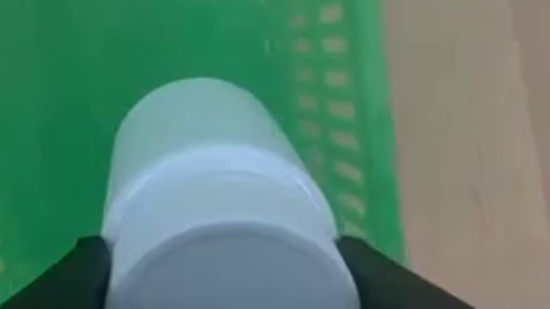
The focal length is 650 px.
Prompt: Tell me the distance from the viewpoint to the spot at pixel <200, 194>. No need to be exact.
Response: Somewhere near 9 cm.

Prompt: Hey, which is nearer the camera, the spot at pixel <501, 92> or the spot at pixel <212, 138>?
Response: The spot at pixel <212, 138> is closer to the camera.

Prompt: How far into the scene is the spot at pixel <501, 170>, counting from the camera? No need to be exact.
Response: Depth: 19 cm.

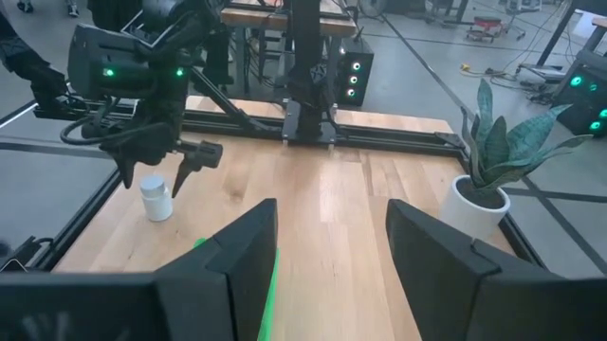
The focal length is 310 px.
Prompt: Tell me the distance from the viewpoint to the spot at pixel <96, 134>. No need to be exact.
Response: Somewhere near 39 cm.

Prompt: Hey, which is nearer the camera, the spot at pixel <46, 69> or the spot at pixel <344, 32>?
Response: The spot at pixel <46, 69> is closer to the camera.

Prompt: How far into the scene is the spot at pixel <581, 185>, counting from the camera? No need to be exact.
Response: Depth: 211 cm.

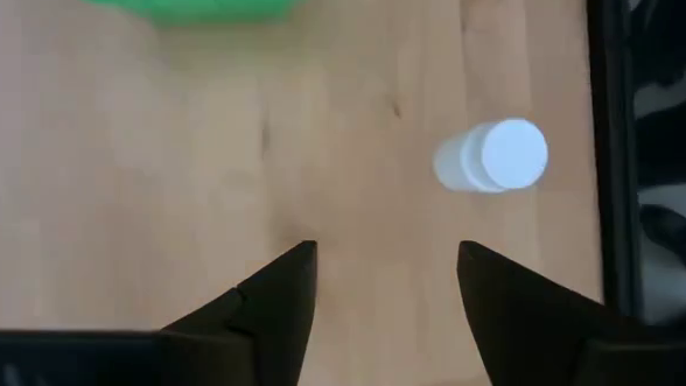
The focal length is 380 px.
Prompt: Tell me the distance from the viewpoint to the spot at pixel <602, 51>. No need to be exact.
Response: Somewhere near 27 cm.

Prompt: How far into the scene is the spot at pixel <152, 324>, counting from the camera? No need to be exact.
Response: Depth: 24 cm.

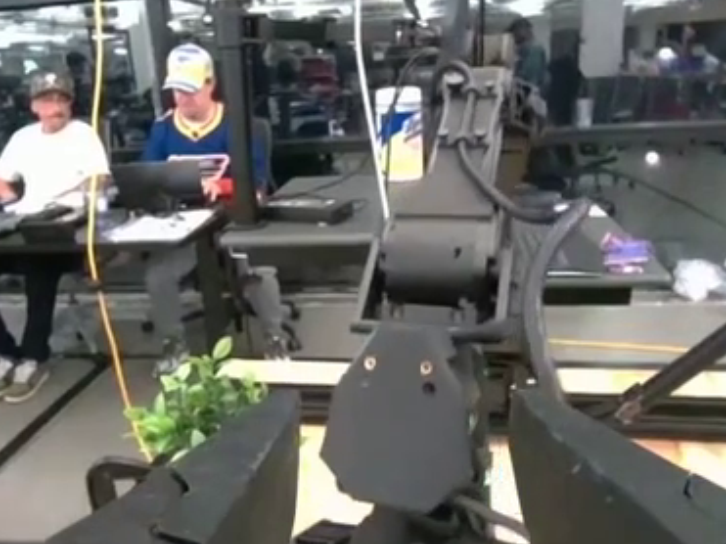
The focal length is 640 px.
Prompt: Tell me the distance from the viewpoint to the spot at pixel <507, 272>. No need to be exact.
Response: Somewhere near 34 cm.

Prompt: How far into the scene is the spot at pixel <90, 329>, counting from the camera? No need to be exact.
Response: Depth: 320 cm.

